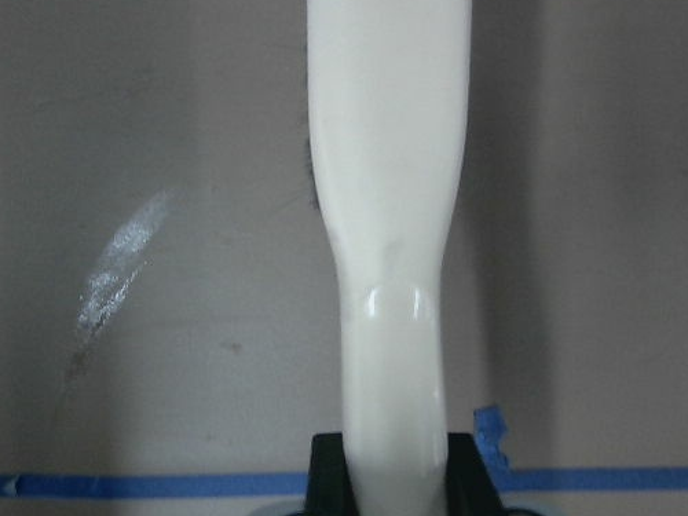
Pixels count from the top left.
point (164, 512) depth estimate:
27.7 cm
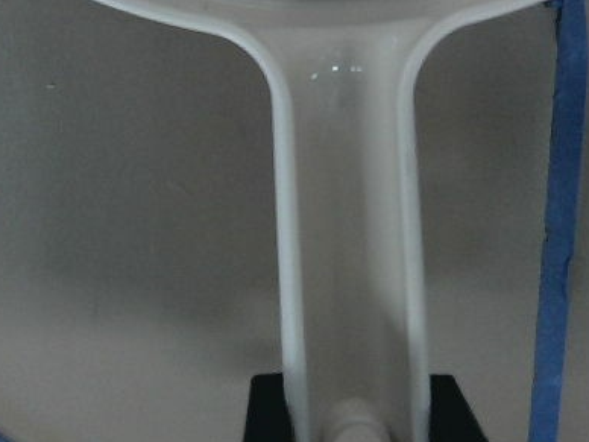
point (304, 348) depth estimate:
14.6 cm
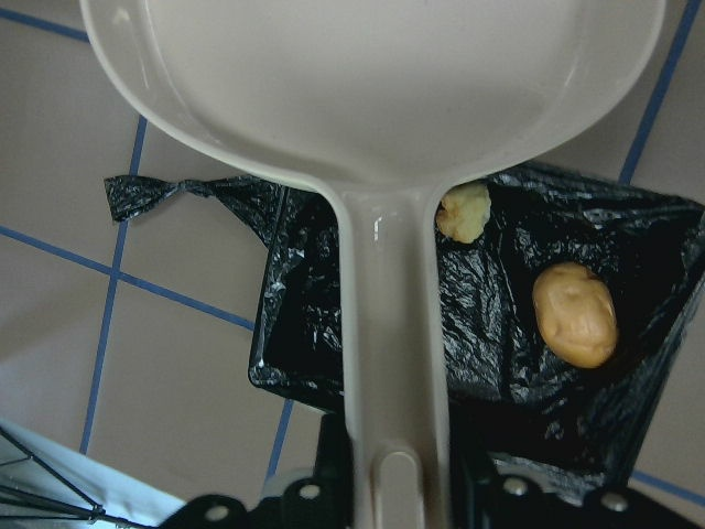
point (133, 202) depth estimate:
55.8 cm
